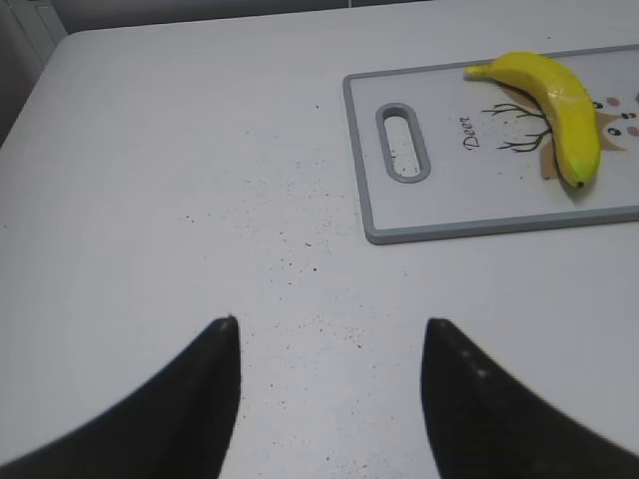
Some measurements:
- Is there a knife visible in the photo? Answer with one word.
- No
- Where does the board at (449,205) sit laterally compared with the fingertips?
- 10.4cm to the right
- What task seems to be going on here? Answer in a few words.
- Possibly picking up or placing a banana.
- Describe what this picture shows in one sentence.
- A yellow banana lies on a light grey board with a darker grey rim and a handle slot, on a white table marked with small dark specks, with two blurry dark gripper fingers at the bottom.
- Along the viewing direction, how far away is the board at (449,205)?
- 41.9cm
